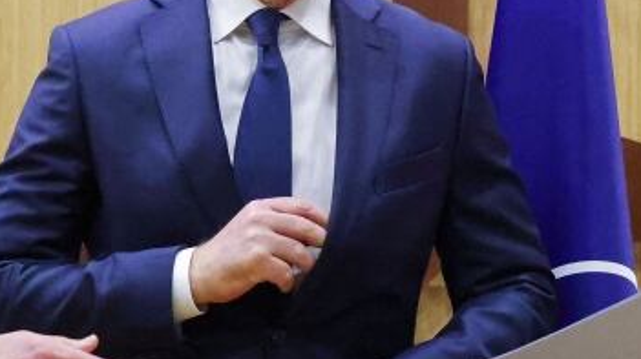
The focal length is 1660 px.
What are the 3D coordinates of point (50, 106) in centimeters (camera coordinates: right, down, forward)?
(-38, -10, 236)

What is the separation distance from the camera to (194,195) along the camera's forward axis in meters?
2.29

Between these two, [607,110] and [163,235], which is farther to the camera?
[607,110]

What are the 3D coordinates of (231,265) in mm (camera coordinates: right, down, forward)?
(-112, 108, 2119)

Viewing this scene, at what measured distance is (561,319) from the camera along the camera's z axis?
275 centimetres

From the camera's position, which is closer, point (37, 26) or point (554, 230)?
point (554, 230)

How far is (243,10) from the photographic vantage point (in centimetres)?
244

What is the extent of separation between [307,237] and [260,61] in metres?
0.36

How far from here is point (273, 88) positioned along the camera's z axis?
92.2 inches

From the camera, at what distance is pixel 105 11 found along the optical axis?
2.49 m

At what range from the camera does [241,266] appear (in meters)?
2.11

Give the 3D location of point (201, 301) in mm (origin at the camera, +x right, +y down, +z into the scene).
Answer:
(-153, 158, 2180)

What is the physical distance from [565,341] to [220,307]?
545 mm

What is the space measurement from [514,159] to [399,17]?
46cm

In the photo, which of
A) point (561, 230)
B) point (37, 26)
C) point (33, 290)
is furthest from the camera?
point (37, 26)

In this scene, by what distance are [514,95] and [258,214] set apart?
2.85 feet

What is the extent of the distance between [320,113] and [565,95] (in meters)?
0.62

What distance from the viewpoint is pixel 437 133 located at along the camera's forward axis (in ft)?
7.88

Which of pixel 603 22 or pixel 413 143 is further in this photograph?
pixel 603 22

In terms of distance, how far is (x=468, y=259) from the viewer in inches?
96.2

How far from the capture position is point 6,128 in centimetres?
386

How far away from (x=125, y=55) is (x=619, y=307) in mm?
888

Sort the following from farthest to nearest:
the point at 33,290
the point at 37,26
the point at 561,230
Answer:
the point at 37,26
the point at 561,230
the point at 33,290
